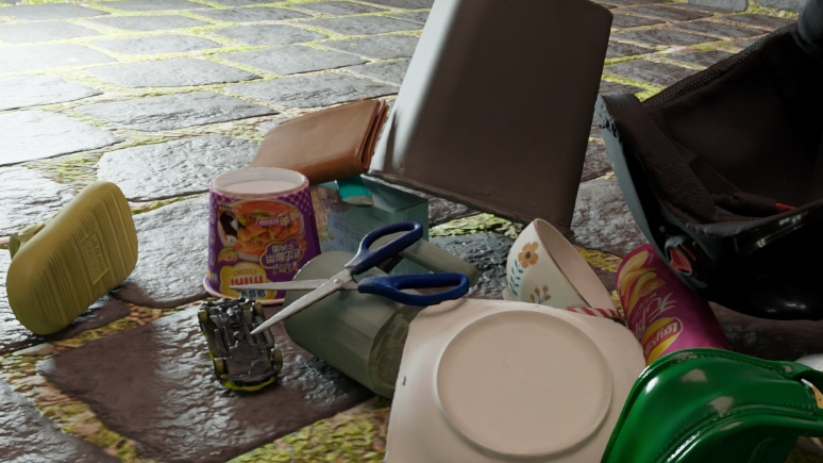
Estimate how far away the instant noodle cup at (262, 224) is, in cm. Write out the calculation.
Endpoints: (237, 169), (237, 297)
True size ≈ 11.4 cm
Apparent size = 297 - 169 = 128 px
Focal length ≈ 980 px
Distance from the camera = focal length · true size / apparent size = 980 · 11.4 / 128 = 87.3 cm
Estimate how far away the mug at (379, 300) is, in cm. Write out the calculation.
Endpoints: (422, 225), (322, 360)
True size ≈ 12.6 cm
Apparent size = √((422 - 322)² + (360 - 225)²) = 168 px
Distance from the camera = focal length · true size / apparent size = 980 · 12.6 / 168 = 73.5 cm
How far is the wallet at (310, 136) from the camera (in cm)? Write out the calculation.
Endpoints: (249, 164), (380, 131)
True size ≈ 13.0 cm
Apparent size = √((380 - 249)² + (164 - 131)²) = 135 px
Distance from the camera = focal length · true size / apparent size = 980 · 13.0 / 135 = 94.4 cm
